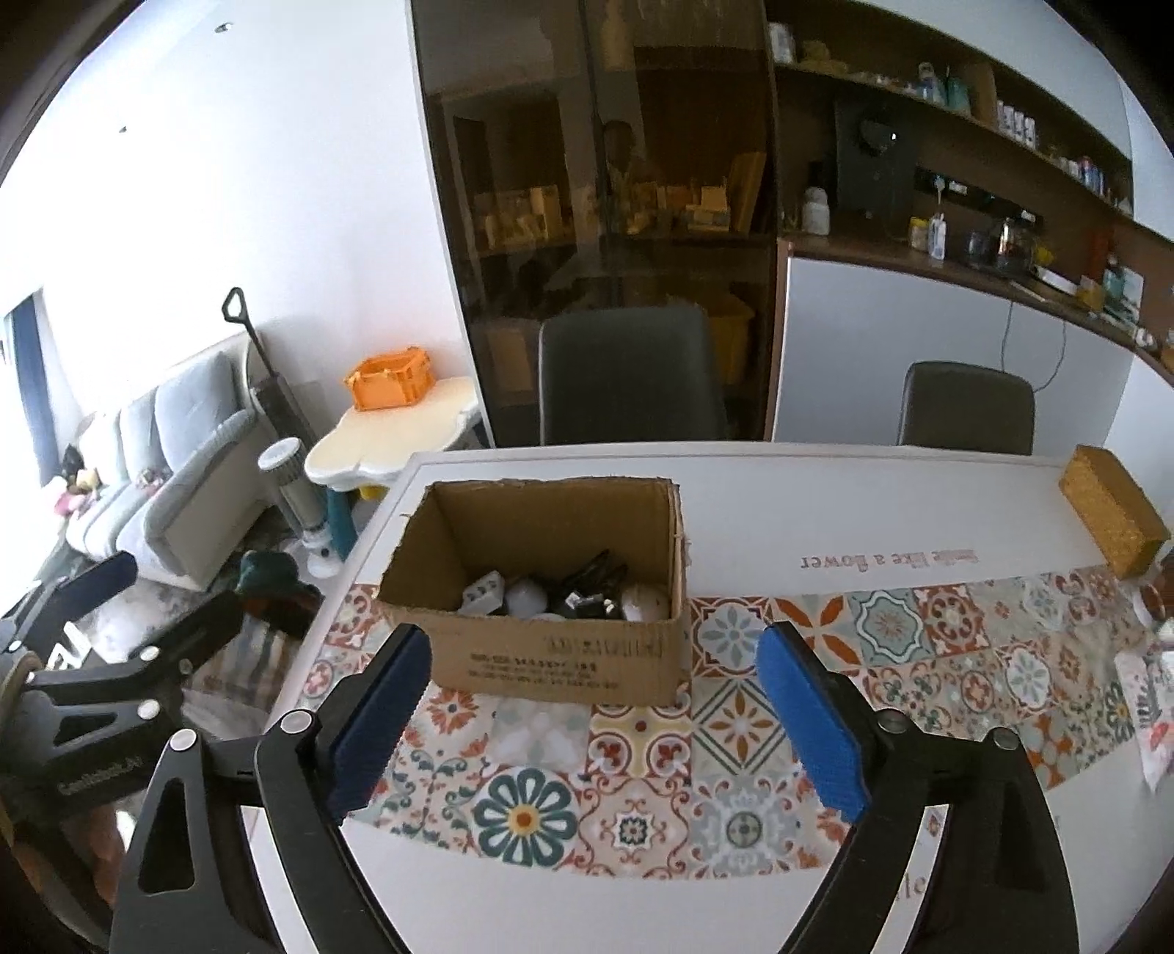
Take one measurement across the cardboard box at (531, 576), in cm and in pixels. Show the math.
True span ~ 19.6 cm
Endpoints: (531, 481), (531, 698)
Apparent span = 698 - 481 = 217 px
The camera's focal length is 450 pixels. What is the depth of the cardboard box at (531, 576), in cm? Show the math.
Distance from the camera = focal length * true span / apparent span = 450 * 19.6 / 217 = 40.6 cm
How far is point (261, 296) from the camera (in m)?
1.401
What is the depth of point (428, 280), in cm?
138.0
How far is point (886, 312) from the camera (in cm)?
85.8
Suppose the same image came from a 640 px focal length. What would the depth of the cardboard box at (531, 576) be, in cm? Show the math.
Distance from the camera = focal length * true span / apparent span = 640 * 19.6 / 217 = 57.8 cm
